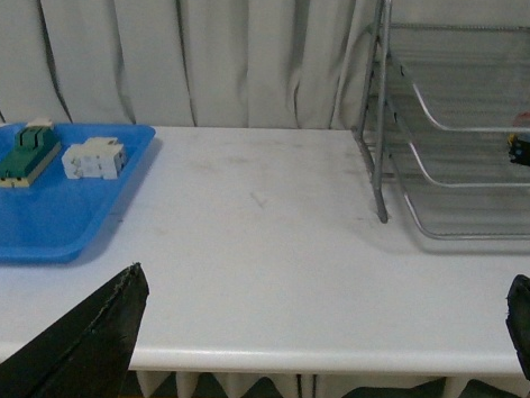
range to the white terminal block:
61.6 centimeters
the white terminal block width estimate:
8.3 centimeters
